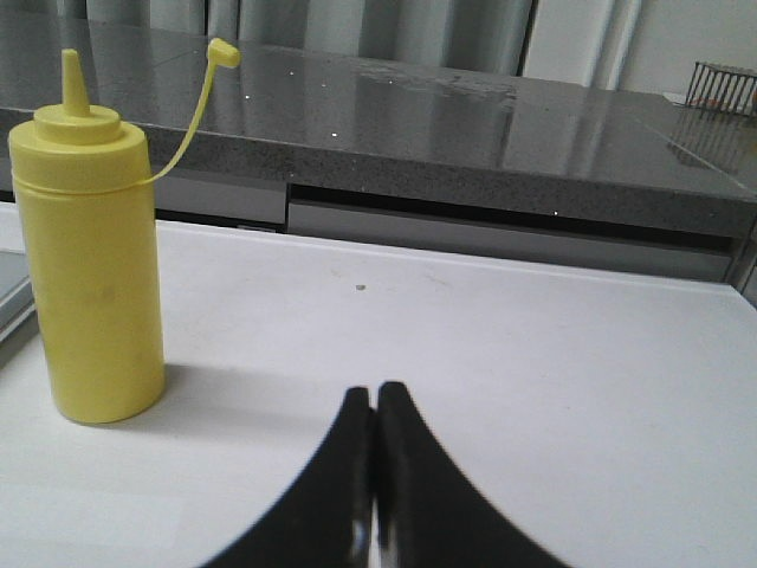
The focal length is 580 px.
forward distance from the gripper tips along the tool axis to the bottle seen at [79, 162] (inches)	7
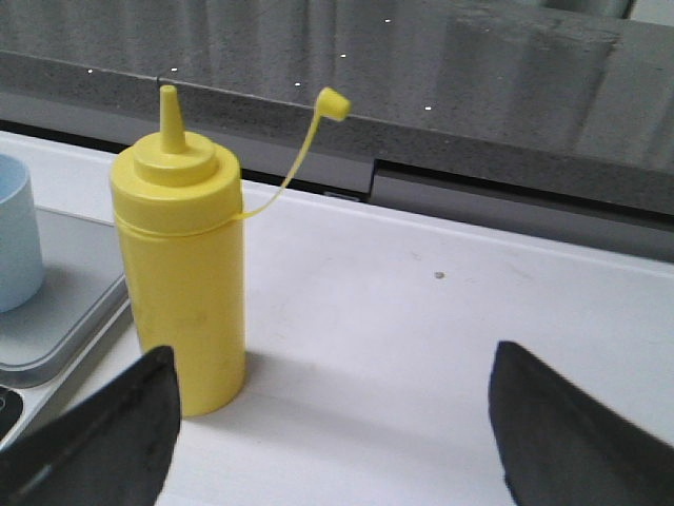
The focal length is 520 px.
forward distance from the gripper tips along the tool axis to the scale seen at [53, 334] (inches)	7
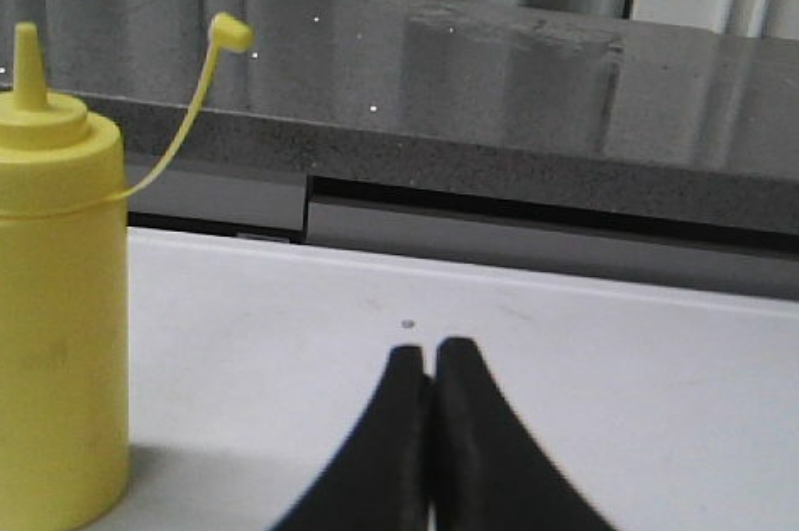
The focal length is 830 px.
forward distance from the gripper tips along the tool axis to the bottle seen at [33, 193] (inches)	7
